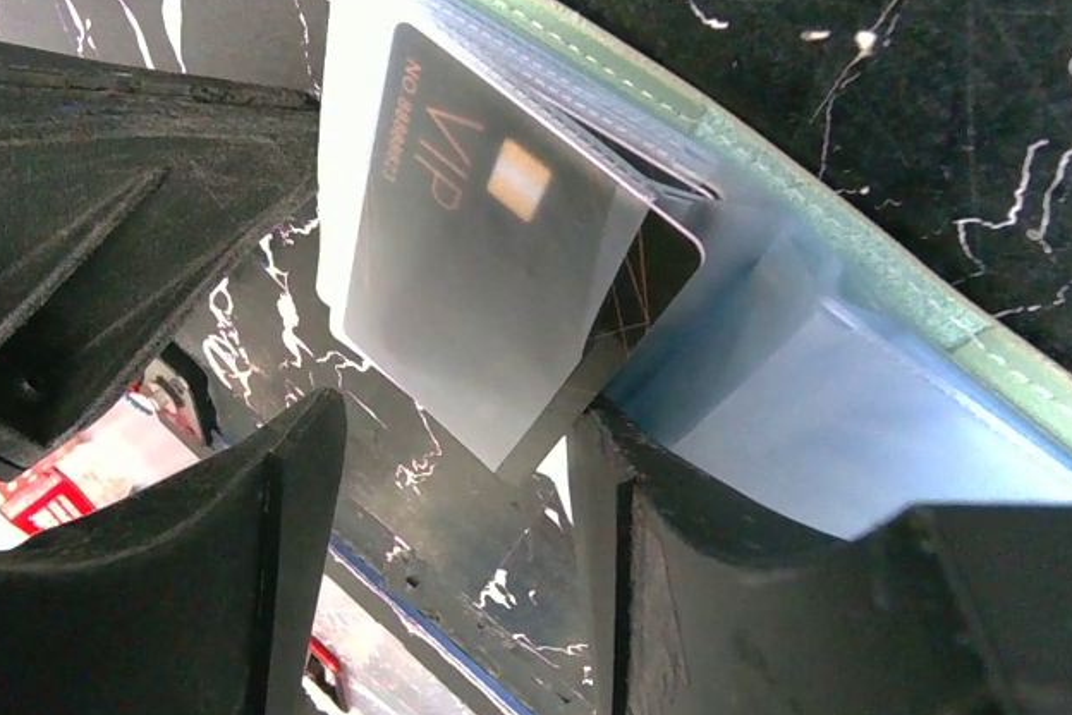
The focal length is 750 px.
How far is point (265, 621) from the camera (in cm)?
9.4
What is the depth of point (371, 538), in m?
0.302
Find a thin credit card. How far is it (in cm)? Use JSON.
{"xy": [523, 265], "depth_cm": 11.2}
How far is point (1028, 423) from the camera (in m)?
0.090
